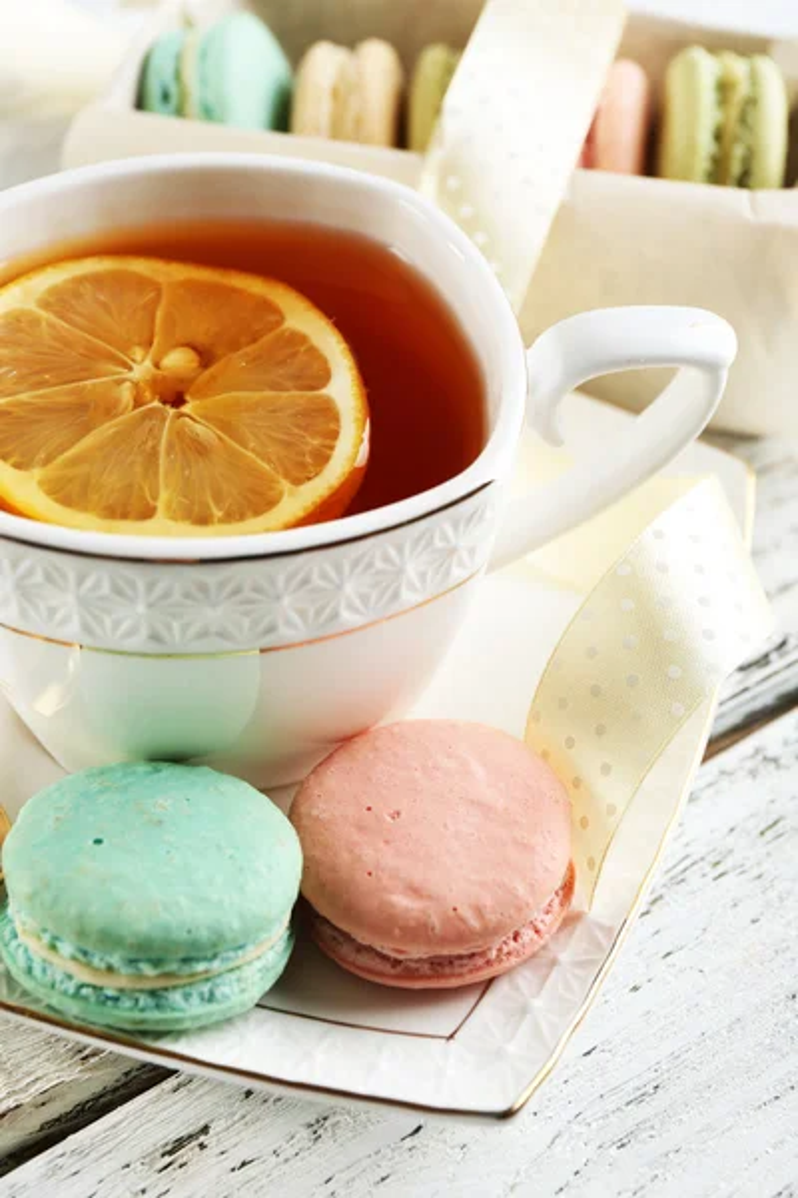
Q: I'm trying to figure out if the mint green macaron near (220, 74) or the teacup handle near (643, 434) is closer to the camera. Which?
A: the teacup handle
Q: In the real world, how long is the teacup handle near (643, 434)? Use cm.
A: 5.6 centimetres
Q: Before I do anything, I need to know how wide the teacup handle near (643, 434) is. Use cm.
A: 3.0 centimetres
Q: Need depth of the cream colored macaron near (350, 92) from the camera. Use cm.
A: 48.4 centimetres
